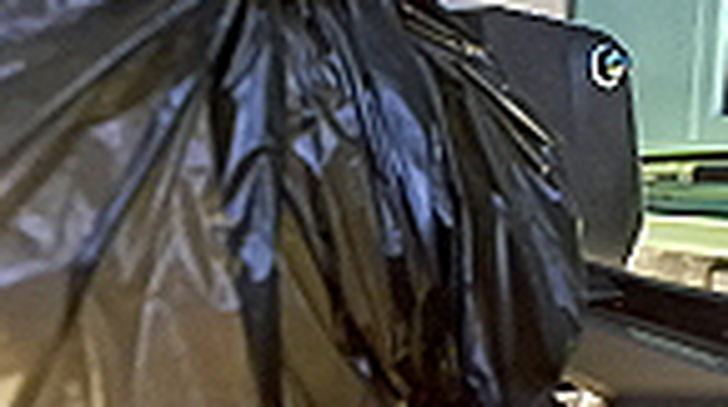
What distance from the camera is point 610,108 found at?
0.574 meters

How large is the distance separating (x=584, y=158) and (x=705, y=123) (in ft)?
0.878

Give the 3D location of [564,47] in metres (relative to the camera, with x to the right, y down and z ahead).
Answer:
(0.244, -0.190, 0.550)

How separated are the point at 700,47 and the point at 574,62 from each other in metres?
0.272

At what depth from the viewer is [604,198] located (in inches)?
22.13

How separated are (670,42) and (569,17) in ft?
0.726

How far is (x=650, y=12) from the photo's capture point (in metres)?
0.732

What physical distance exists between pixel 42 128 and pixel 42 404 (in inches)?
3.51

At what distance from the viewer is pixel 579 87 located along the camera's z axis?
0.558 m

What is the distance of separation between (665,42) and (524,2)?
0.247 m

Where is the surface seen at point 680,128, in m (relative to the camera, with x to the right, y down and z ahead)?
(0.484, -0.116, 0.696)

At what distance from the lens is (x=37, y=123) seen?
149mm

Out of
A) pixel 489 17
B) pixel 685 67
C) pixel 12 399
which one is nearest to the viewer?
pixel 12 399

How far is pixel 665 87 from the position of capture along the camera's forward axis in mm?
713

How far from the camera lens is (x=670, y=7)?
704mm

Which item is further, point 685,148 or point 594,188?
point 685,148

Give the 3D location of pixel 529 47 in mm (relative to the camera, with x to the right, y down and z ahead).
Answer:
(195, -184, 534)

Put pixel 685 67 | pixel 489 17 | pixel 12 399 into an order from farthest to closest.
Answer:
pixel 685 67 → pixel 489 17 → pixel 12 399

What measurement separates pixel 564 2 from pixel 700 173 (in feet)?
1.327

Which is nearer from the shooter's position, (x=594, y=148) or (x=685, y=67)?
(x=594, y=148)

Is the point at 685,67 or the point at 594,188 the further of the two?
the point at 685,67

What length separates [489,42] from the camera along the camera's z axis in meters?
0.515

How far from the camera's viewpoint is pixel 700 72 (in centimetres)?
67.2
